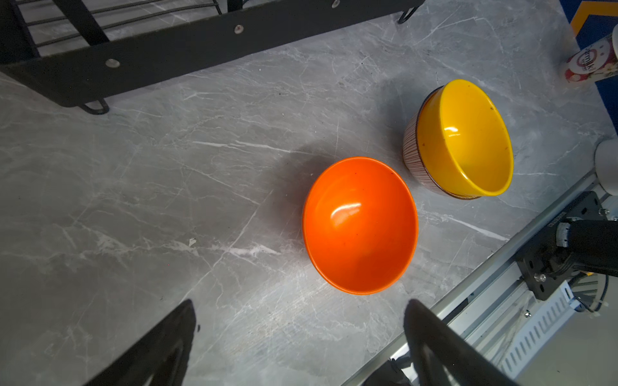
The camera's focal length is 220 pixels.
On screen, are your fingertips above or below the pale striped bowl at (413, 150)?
In the camera image, the fingertips are below the pale striped bowl at (413, 150).

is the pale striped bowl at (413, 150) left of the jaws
No

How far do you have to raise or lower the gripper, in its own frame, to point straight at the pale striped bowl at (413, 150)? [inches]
You'd move 0.9 inches up.

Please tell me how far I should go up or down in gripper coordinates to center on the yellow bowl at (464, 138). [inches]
Go 1.0 inches up.

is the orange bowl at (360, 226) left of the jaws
No

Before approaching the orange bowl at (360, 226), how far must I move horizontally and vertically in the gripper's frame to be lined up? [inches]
Move 2.4 inches right and 1.9 inches down.

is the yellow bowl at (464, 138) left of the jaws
No

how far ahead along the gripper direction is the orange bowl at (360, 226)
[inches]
Approximately 5.0 inches.

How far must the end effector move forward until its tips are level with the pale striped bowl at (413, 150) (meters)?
Approx. 0.148 meters.

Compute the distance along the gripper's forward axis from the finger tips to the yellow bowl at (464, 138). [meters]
Estimated 0.186 meters.

